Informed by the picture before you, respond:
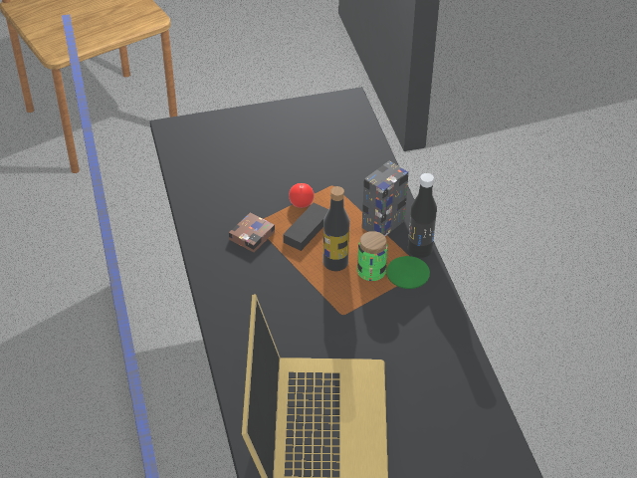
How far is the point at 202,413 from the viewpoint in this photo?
3202 mm

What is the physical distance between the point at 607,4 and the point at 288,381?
2741 millimetres

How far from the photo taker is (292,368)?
251.2cm

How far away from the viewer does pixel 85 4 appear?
3781mm

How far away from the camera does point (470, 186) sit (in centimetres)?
385.6

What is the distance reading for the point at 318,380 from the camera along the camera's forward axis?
2.489 metres

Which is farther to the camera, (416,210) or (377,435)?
(416,210)

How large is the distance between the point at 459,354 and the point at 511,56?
2077 millimetres

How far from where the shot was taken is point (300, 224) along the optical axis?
2800 millimetres

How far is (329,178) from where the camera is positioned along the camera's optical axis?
2.959 meters

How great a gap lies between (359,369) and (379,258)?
0.927ft

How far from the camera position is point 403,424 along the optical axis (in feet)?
7.959

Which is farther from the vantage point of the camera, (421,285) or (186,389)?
(186,389)

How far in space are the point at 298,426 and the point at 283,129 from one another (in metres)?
0.969

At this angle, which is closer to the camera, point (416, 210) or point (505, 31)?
point (416, 210)

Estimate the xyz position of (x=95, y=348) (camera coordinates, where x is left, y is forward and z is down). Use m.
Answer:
(0.649, 3.363, 0.317)

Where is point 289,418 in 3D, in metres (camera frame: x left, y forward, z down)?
(0.061, 2.419, 0.375)

